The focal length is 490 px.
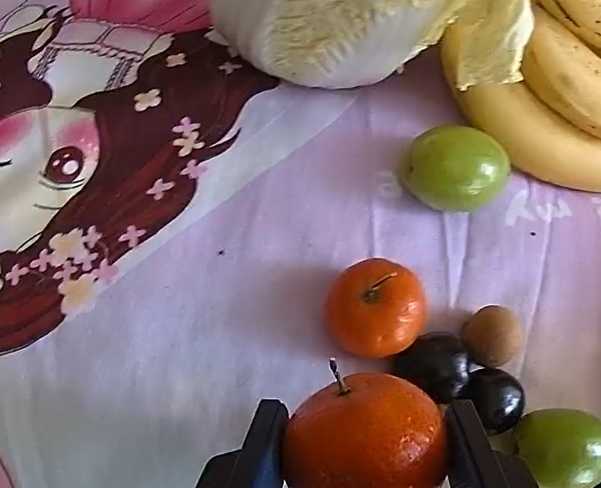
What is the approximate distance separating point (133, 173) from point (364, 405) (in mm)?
156

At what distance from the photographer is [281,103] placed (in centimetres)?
23.5

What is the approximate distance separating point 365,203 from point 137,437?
136 millimetres

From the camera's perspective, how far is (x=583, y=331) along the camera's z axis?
20.1cm

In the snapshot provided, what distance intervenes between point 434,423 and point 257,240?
118 millimetres

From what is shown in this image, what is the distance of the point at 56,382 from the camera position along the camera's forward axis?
17.1 centimetres

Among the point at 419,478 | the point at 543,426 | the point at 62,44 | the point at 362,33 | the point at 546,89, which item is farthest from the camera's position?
the point at 62,44

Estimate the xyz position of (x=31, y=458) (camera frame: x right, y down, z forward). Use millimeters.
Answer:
(-108, 79, 157)

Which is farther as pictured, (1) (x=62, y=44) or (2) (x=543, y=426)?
(1) (x=62, y=44)

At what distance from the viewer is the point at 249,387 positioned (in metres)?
0.18

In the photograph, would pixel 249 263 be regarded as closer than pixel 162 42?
Yes

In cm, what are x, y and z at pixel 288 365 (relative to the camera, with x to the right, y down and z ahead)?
(-0.5, 4.6, 18.3)

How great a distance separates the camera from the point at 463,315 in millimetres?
200

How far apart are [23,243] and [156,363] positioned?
84mm

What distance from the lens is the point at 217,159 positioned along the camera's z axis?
21.6cm

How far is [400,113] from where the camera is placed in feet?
0.78

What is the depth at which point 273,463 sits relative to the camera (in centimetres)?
10.0
